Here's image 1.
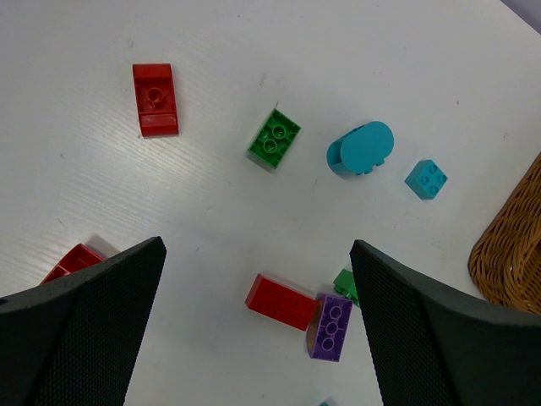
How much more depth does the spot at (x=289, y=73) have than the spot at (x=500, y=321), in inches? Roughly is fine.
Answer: 11
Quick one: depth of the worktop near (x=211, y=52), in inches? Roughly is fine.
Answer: 12
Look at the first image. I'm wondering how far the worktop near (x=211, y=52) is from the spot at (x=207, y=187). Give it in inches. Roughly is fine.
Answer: 5
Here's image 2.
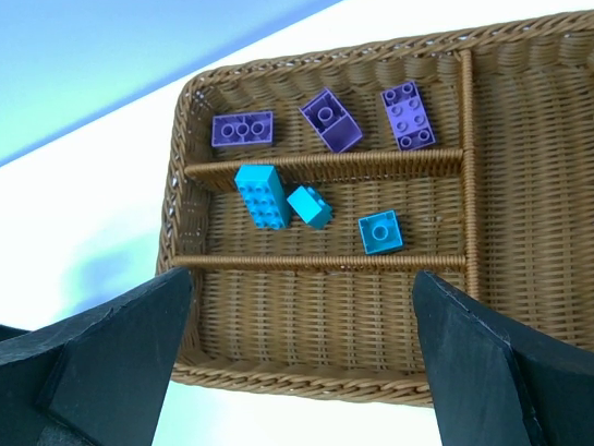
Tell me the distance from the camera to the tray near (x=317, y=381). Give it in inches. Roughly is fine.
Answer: 13
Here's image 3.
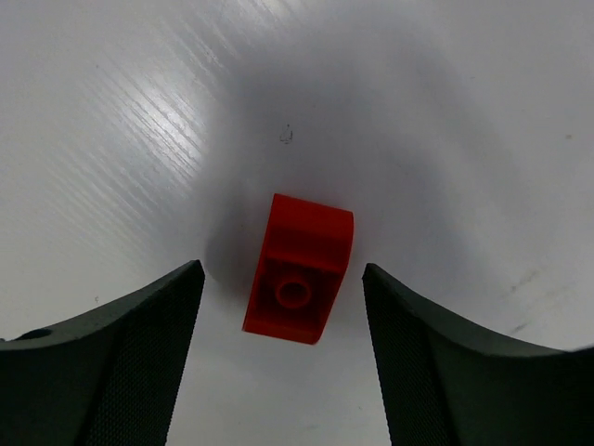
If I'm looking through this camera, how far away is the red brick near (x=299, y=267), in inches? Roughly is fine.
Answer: 5
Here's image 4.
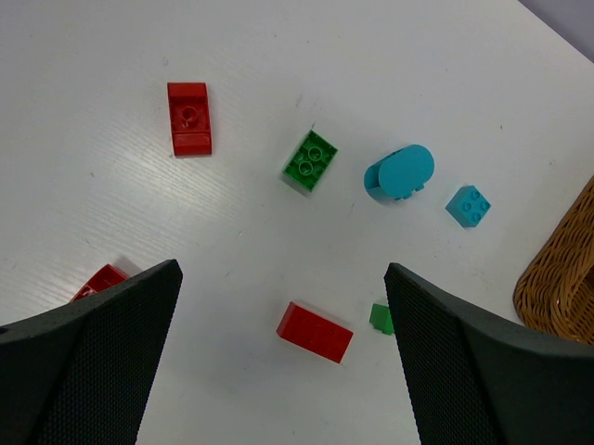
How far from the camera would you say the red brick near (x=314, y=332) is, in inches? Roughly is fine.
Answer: 13
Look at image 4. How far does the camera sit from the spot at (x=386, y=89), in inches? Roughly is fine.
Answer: 14
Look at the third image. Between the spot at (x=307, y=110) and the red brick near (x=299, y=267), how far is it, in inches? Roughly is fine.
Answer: 2
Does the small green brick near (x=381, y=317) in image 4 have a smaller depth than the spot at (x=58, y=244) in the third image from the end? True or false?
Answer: True
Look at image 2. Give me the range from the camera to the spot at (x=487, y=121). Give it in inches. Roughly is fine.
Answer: 15
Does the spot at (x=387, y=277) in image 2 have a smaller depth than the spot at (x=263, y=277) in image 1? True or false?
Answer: False
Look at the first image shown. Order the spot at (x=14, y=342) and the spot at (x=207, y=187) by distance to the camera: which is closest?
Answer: spot at (x=14, y=342)
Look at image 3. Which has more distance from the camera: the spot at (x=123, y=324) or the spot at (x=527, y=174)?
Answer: spot at (x=527, y=174)
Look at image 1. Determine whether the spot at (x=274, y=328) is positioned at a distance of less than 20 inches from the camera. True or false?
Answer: True
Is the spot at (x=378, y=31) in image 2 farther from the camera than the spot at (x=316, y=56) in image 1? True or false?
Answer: True
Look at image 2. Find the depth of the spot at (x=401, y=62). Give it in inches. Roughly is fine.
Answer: 15
